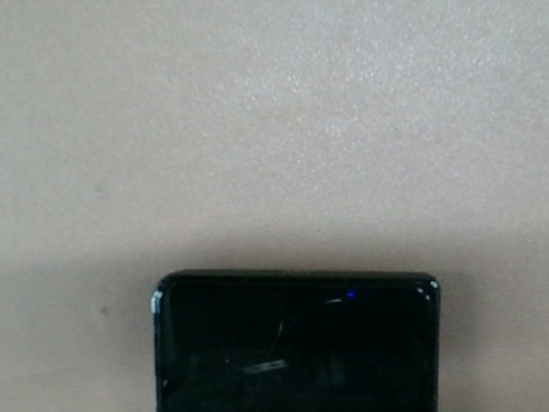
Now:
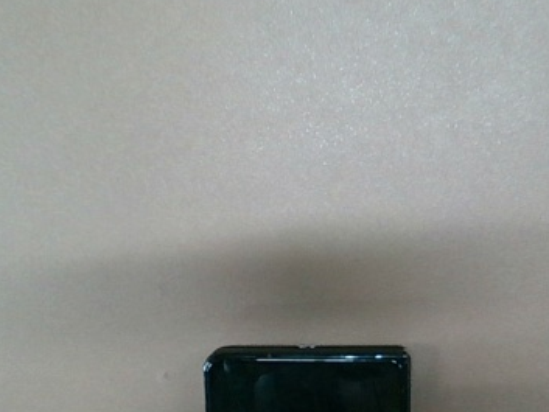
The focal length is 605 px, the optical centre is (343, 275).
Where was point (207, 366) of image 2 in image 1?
[157, 295]
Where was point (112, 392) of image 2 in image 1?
[30, 333]
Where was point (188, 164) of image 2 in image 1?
[139, 14]
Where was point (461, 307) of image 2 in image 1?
[509, 221]
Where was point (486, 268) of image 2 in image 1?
[544, 168]
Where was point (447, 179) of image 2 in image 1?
[494, 42]
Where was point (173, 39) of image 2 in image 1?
out of view
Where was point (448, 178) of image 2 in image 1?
[496, 40]
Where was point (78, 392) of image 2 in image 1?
out of view
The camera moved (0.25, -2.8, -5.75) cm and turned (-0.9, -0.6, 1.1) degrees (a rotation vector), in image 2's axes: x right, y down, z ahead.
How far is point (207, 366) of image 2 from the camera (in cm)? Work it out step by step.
In image 1: (157, 295)
Lens distortion: small
Without the rotation = (157, 295) rotated by (0.9, 0.6, -1.1) degrees = (164, 289)
Parallax in y = 289 − 366 = -77 px
Pixels from centre = 289 − 275 = 14 px
Depth = (focal length × move down − pixels from centre × move ahead) / parallax = (605 × (-2.8) − 14 × (-5.75)) / (-77) = (-1694 − (-80.5)) / (-77) = -1613.5 / (-77) = 21.0 cm
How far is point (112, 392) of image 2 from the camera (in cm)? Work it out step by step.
In image 1: (30, 333)
Lens distortion: small
Without the rotation = (30, 333) rotated by (0.9, 0.6, -1.1) degrees = (40, 329)
Parallax in x = 40 − 112 = -72 px
Pixels from centre = 40 − 343 = -303 px
Depth = (focal length × move right − pixels from centre × move ahead) / parallax = (605 × 0.25 − (-303) × (-5.75)) / (-72) = (151.25 − 1742.25) / (-72) = -1591 / (-72) = 22.1 cm
